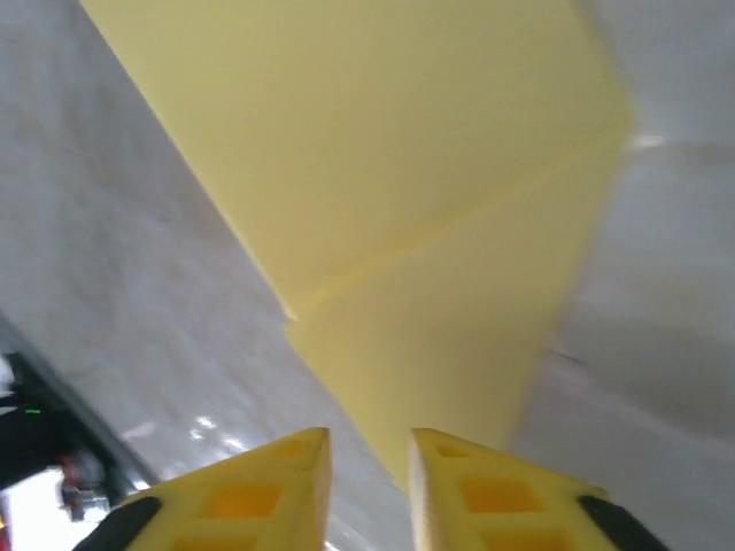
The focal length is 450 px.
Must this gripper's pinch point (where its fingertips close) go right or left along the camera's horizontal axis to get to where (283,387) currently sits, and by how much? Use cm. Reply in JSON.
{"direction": "left", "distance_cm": 3.5}

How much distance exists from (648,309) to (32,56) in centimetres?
32.4

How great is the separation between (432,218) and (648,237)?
51 mm

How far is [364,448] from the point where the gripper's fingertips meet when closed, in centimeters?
7.3

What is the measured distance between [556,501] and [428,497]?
0.059 ft

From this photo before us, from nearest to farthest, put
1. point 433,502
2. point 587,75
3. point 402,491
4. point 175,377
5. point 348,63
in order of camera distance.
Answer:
point 433,502 < point 587,75 < point 348,63 < point 402,491 < point 175,377

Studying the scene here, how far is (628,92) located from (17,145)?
36.3 centimetres

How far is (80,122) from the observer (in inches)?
9.31

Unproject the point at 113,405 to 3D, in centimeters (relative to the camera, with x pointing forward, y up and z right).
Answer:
(31.2, -8.7, -17.7)

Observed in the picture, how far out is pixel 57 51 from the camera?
23.3 centimetres

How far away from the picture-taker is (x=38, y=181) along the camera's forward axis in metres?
0.297

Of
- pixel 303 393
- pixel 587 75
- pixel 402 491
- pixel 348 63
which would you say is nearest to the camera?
pixel 587 75

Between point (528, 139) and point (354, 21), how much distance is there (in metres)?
0.056

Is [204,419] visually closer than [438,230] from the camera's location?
No

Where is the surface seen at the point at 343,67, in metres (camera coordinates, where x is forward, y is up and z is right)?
(0.122, 0.058, -0.006)

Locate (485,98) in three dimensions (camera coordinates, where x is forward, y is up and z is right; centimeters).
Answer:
(10.5, 4.3, 2.7)

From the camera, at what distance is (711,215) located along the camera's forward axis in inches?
3.33

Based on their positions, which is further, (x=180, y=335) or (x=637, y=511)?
(x=180, y=335)

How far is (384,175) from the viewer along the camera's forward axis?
4.99 inches

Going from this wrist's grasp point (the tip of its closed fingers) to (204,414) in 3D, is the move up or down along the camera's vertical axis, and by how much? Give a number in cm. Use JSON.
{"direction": "down", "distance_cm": 3.4}

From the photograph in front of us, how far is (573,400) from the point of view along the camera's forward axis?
0.110 m

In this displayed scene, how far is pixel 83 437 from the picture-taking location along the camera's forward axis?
14.08 inches

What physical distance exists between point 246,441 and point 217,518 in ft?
0.530

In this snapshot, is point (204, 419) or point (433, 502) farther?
point (204, 419)

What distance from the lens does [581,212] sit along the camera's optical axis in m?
0.098

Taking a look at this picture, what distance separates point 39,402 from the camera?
1.293 ft

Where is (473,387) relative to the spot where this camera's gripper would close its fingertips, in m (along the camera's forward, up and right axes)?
(0.034, 0.005, 0.029)
